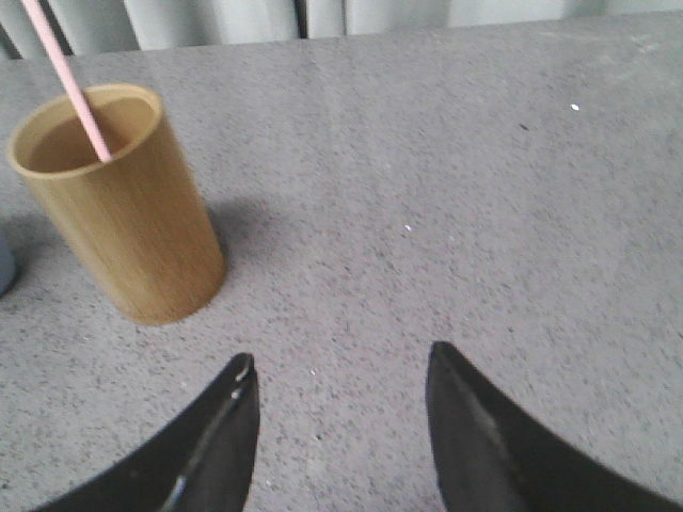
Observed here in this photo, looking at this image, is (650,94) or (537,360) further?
(650,94)

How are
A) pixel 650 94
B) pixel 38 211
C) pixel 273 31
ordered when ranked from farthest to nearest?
pixel 273 31
pixel 650 94
pixel 38 211

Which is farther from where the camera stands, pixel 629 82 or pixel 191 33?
pixel 191 33

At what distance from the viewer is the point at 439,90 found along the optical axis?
502 millimetres

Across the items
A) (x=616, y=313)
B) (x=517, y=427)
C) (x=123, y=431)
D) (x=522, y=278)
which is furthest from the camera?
(x=522, y=278)

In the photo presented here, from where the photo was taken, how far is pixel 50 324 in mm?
355

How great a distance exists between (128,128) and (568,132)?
34.1 centimetres

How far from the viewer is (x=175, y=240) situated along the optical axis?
306 millimetres

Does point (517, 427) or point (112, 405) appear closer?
point (517, 427)

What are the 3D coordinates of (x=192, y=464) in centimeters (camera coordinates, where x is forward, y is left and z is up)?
(7.1, 2.0, -3.0)

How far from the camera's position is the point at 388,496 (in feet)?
0.862

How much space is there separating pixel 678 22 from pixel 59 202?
23.65 inches

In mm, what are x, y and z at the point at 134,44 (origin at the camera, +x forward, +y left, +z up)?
(650, 249, 245)

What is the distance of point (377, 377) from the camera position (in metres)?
0.306

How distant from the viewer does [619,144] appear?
0.424 meters

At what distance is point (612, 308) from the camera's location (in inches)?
12.70

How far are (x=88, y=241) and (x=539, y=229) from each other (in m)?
0.289

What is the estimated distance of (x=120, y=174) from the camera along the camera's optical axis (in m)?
0.260

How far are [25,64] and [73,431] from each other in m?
0.493

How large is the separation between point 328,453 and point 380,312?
9.4 cm

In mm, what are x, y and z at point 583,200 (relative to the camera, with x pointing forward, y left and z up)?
(386, -179, 32)

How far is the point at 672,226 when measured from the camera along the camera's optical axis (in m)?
0.361

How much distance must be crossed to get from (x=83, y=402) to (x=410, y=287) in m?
0.211
